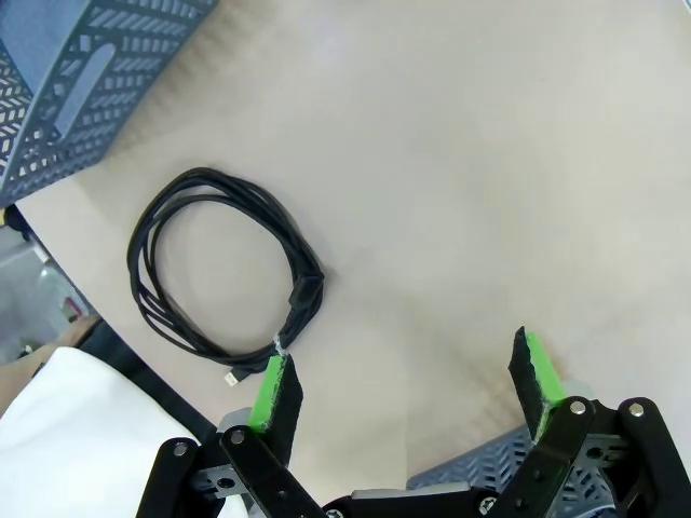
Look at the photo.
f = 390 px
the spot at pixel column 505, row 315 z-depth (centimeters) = 28.8
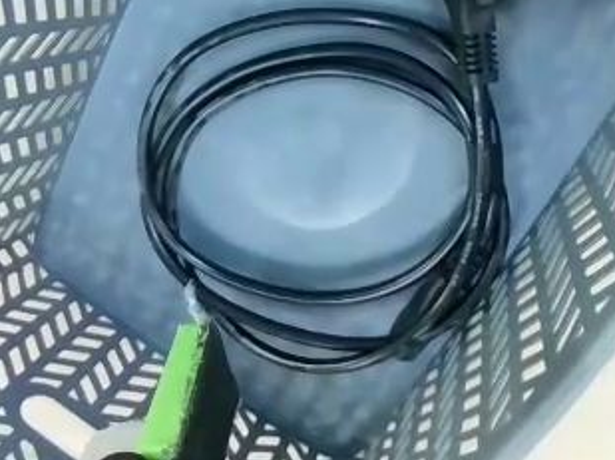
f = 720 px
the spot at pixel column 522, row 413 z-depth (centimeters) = 19.4
